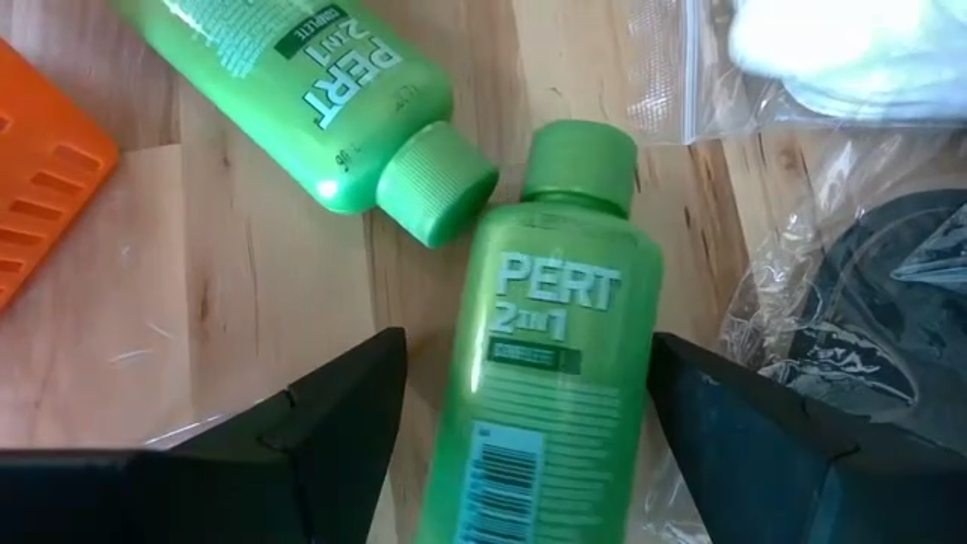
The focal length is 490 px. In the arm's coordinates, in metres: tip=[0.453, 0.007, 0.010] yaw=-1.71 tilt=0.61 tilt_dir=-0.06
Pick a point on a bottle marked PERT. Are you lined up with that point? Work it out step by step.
Bottle marked PERT: pixel (552, 363)
Going straight down, the gripper lands at: (532, 361)
Error right in the image ~ 0.002 m
Error up in the image ~ -0.003 m
Image right, in the arm's axes = (cos(yaw), sin(yaw)) = (cos(-1.71), sin(-1.71)) = (-0.139, -0.990)
Image up, in the arm's axes = (-sin(yaw), cos(yaw)) = (0.990, -0.139)
Move = error right * image right + error up * image up = 0.002 * (-0.139, -0.990) + (-0.003) * (0.990, -0.139) = (-0.003, -0.002) m
Target = tip + move = (0.453, 0.007) + (-0.003, -0.002) = (0.450, 0.005) m
Length of the move = sqrt((-0.003)**2 + (-0.002)**2) = 0.004 m
Lined up (within 0.02 m)? 0.004 < 0.02, so yes
